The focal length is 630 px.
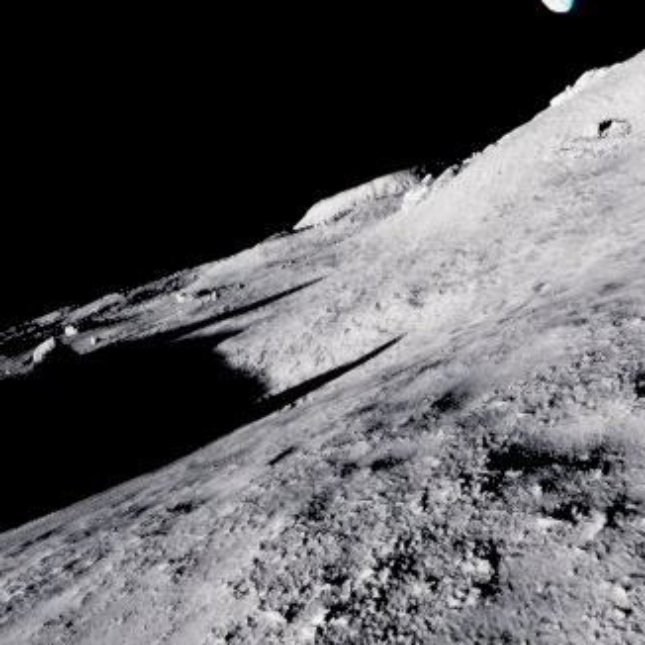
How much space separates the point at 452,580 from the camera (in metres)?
2.60

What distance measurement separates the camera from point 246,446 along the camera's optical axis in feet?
33.6

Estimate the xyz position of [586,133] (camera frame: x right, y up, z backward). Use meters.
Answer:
(25.95, 18.62, -57.55)

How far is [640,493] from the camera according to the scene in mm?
2508

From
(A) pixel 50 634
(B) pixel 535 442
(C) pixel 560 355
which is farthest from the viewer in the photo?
(C) pixel 560 355

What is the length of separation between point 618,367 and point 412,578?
97.6 inches

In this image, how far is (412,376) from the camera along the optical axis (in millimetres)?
8807

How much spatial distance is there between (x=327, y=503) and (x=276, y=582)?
950mm

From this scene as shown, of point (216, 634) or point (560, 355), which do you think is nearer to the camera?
point (216, 634)

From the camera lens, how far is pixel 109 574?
5.04 meters

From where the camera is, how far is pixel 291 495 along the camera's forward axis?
4951 mm

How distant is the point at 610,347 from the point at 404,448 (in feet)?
6.28

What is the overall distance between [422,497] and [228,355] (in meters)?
51.0

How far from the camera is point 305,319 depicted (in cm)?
5358

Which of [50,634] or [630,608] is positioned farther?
[50,634]

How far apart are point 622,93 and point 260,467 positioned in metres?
67.1

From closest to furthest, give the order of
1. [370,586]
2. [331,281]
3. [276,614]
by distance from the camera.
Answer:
1. [370,586]
2. [276,614]
3. [331,281]

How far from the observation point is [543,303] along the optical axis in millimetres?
10861

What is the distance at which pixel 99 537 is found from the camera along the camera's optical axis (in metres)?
7.06

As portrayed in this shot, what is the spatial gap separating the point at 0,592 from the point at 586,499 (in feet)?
18.6

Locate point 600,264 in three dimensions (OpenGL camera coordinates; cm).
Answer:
(702, 146, -1496)

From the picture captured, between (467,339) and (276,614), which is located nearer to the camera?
(276,614)

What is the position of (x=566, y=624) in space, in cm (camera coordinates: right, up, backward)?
(79, -96, -200)
